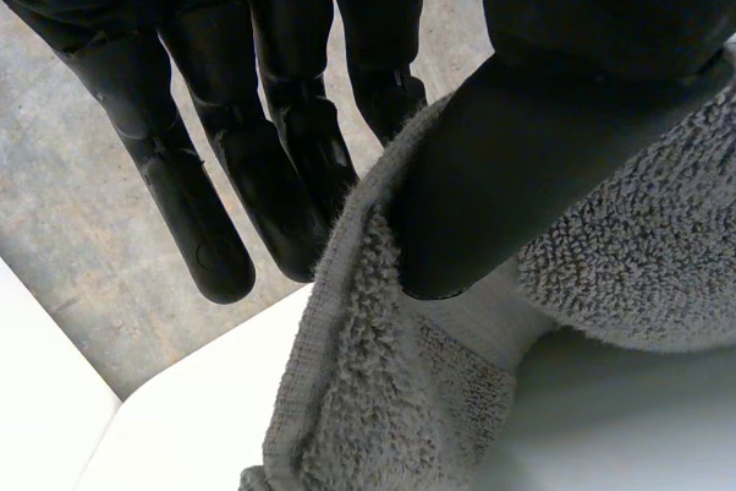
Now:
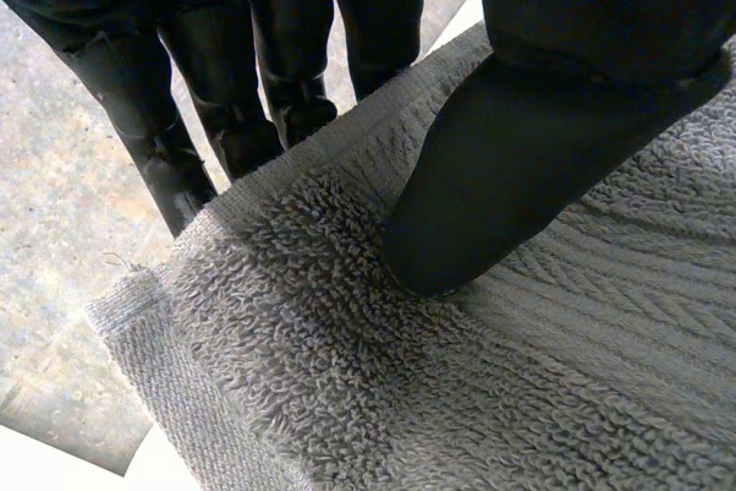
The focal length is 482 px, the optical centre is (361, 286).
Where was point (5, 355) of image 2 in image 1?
[81, 270]
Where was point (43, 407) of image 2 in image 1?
[88, 320]
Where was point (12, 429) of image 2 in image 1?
[60, 327]
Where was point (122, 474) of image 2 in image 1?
[124, 398]
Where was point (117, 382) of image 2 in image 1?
[151, 325]
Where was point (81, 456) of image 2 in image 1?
[98, 370]
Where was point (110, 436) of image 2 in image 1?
[126, 365]
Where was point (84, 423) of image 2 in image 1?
[112, 346]
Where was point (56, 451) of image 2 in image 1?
[83, 359]
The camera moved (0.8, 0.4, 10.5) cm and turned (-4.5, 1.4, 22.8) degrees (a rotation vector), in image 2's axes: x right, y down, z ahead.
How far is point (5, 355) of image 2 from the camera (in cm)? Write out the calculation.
Match in image 1: (81, 270)
Lens distortion: small
Corrected for the turn = (81, 270) rotated by (4.5, -1.4, -22.8) degrees = (75, 346)
Parallax in x = 75 - 5 = 70 px
Pixels from centre = 75 - 361 = -286 px
Depth = (focal length · move right - pixels from centre · move ahead) / parallax = (482 · 0.8 - (-286) · 10.5) / 70 = (385.6 - (-3003)) / 70 = 3388.6 / 70 = 48.4 cm
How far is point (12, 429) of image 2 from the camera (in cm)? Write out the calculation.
Match in image 1: (60, 327)
Lens distortion: small
Corrected for the turn = (60, 327) rotated by (4.5, -1.4, -22.8) degrees = (80, 406)
Parallax in x = 80 - 12 = 68 px
Pixels from centre = 80 - 361 = -281 px
Depth = (focal length · move right - pixels from centre · move ahead) / parallax = (482 · 0.8 - (-281) · 10.5) / 68 = (385.6 - (-2950.5)) / 68 = 3336.1 / 68 = 49.1 cm
